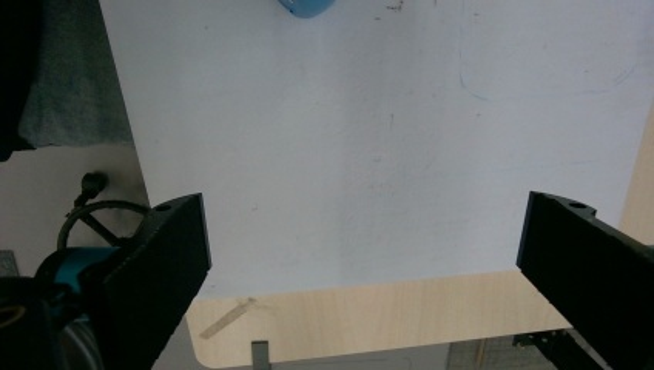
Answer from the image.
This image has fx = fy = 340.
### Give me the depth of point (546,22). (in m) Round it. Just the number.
0.30

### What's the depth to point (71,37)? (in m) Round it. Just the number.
0.34

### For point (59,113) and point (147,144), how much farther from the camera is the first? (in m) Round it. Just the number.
0.05

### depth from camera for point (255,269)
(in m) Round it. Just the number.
0.36

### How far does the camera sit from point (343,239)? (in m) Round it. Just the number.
0.35

